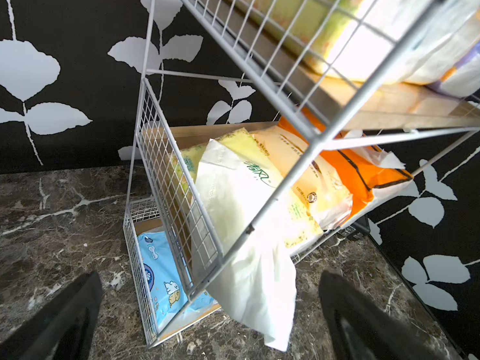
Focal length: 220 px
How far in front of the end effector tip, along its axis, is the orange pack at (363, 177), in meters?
0.153 meters.
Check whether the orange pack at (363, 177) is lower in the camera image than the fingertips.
No.
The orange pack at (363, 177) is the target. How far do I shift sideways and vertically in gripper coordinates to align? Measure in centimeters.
Right 17.2 centimeters; down 4.2 centimeters.
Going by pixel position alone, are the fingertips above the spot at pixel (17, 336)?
Yes.
